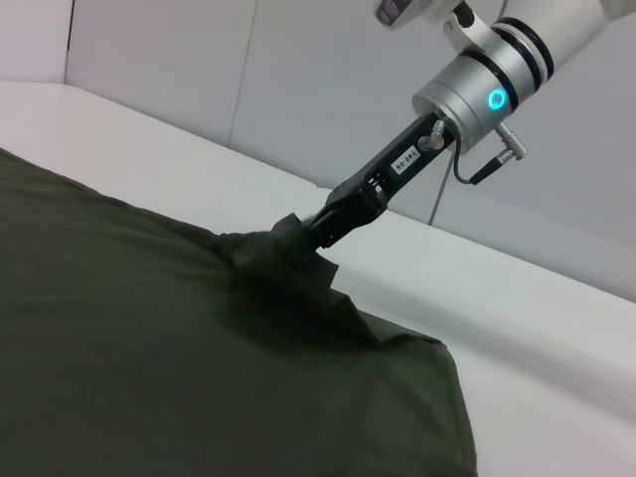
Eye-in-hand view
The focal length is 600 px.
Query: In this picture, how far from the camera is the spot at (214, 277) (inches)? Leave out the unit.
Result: 21.2
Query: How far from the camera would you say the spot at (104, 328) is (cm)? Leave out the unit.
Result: 42.3
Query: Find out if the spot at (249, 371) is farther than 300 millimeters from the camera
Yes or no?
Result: Yes.
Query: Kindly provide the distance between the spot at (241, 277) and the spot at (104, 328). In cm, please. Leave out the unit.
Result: 14.8
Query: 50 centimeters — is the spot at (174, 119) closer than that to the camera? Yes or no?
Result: No.
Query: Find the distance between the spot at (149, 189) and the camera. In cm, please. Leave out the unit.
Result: 72.9
